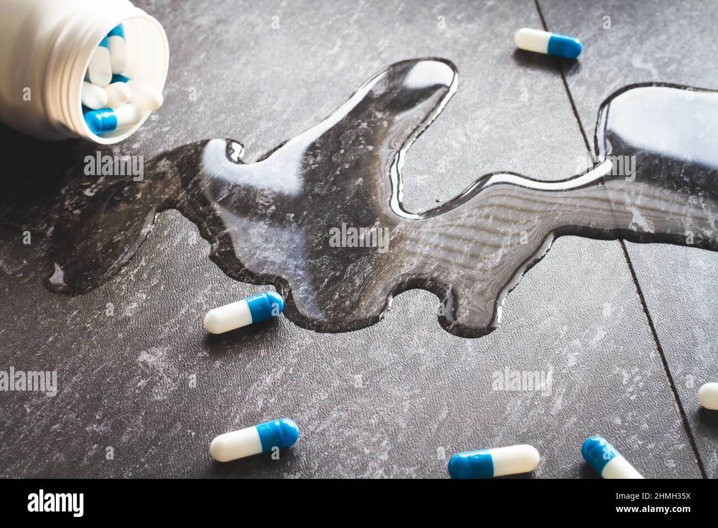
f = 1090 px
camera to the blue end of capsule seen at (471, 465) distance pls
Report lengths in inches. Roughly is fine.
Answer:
Approximately 9 inches.
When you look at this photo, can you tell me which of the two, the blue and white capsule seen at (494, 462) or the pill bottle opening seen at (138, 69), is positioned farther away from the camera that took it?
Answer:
The more distant is the pill bottle opening.
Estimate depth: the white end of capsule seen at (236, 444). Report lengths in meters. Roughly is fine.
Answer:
Roughly 0.23 meters.
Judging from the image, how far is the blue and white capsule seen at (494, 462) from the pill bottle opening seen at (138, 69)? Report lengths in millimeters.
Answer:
The distance is about 145 millimeters.
